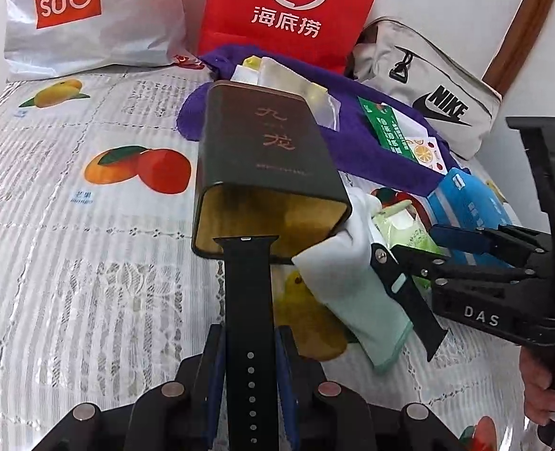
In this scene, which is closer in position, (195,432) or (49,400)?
(195,432)

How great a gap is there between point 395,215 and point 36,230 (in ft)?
0.845

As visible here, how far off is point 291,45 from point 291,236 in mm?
341

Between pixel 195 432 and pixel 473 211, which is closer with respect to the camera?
pixel 195 432

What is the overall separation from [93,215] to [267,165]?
11.6 centimetres

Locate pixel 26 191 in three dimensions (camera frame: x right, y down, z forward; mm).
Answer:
(-180, -32, 153)

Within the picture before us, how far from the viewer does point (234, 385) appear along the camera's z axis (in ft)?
0.329

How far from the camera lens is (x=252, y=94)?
193 millimetres

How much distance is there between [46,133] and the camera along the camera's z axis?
0.194 meters

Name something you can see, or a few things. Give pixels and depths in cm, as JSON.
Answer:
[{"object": "black watch strap", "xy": [248, 358], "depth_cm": 10.7}, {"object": "dark tin", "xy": [267, 168], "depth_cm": 14.2}, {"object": "fruit-print cloth", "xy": [41, 216], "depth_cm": 14.7}]

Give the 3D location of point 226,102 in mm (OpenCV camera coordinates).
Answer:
(-31, -81, 176)

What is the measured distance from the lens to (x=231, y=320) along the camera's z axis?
0.116m

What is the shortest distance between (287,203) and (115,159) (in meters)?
0.147

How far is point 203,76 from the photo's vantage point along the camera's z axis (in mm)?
338

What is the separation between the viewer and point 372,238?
0.643 feet

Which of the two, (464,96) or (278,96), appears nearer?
(278,96)

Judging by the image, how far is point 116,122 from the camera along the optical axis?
227mm

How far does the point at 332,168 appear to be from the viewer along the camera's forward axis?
16.3cm
